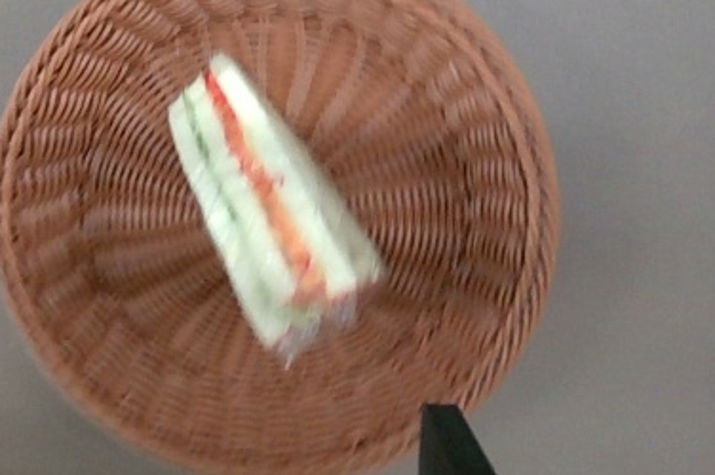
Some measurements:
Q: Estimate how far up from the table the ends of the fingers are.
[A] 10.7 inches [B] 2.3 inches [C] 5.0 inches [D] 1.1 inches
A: A
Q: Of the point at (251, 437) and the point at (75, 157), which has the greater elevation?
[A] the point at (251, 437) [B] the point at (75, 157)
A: A
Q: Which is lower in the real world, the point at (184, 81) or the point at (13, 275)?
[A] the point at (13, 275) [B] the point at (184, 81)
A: B
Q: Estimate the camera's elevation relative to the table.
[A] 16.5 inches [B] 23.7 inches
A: A
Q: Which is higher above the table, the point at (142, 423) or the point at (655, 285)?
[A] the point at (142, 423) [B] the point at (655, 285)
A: A
